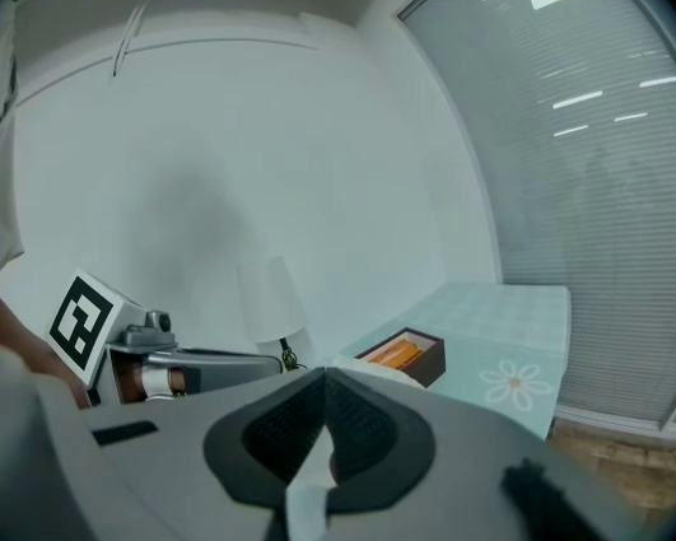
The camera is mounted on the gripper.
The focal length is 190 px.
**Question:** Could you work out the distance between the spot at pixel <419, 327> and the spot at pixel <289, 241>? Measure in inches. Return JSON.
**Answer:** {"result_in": 21.1}

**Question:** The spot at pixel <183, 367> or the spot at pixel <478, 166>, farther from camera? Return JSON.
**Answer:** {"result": "spot at pixel <478, 166>"}

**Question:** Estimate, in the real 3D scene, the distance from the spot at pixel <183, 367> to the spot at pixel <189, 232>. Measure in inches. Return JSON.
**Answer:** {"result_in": 18.6}

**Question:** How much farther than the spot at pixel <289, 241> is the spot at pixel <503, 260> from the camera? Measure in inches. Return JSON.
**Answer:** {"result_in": 6.4}

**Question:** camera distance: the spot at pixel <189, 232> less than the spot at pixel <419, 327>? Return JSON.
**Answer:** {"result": true}

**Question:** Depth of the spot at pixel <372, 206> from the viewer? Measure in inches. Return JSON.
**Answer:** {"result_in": 29.0}

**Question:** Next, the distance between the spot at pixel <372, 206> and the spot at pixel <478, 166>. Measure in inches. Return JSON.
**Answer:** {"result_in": 21.2}

